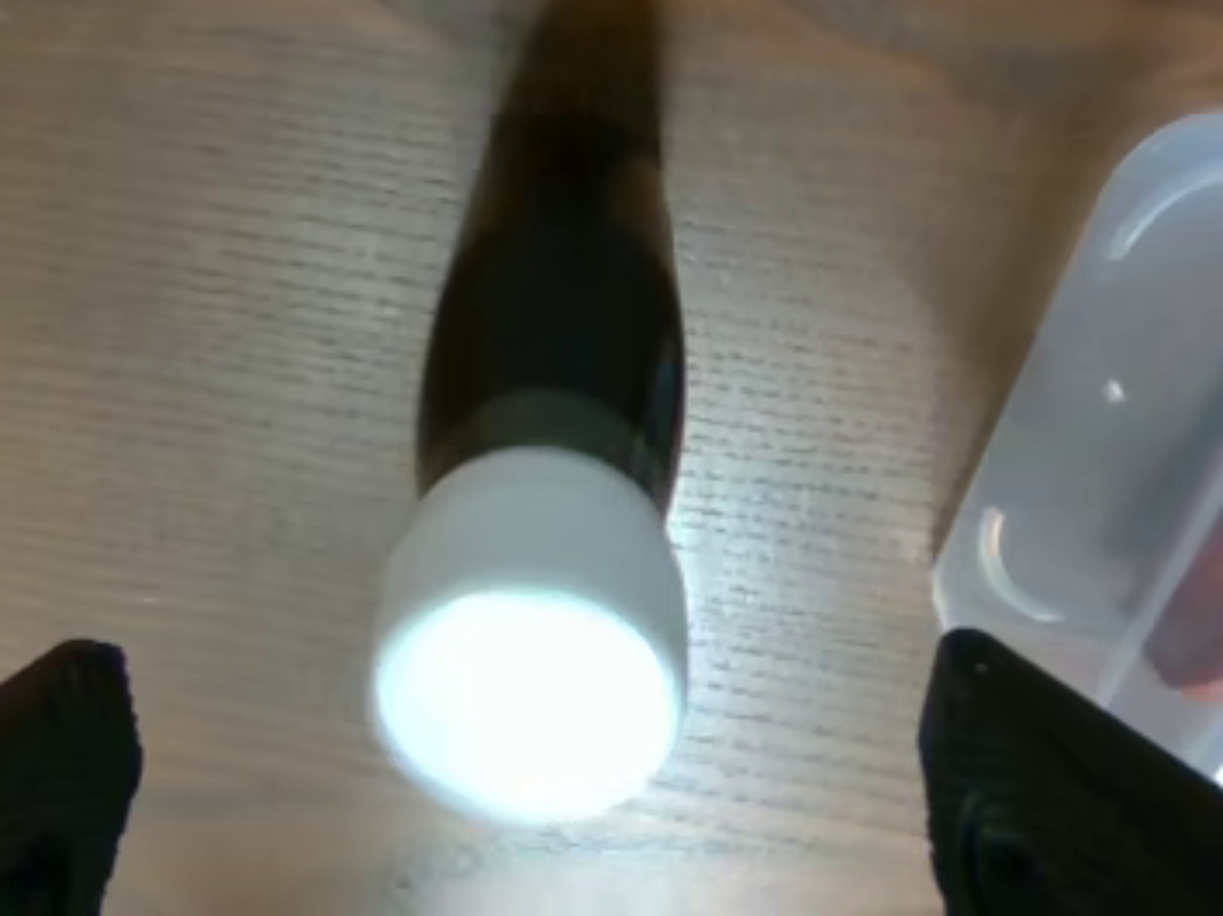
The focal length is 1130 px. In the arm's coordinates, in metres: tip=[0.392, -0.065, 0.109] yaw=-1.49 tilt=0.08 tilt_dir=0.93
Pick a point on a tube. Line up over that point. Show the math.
Tube: at (557, 368)
Where the gripper would land: (492, 671)
Gap right in the picture ~ 0.005 m
Gap up in the picture ~ 0.011 m
Picture right, in the arm's axes = (cos(yaw), sin(yaw)) = (cos(-1.49), sin(-1.49)) = (0.081, -0.997)
Picture up, in the arm's axes = (-sin(yaw), cos(yaw)) = (0.997, 0.081)
Move = gap right * picture right + gap up * picture up = 0.005 * (0.081, -0.997) + 0.011 * (0.997, 0.081) = (0.011, -0.004) m
New position = tip + move = (0.392, -0.065) + (0.011, -0.004) = (0.403, -0.069) m
Length of the move = sqrt(0.011**2 + (-0.004)**2) = 0.012 m
Lined up already (within 0.02 m)? 0.012 < 0.02, so yes
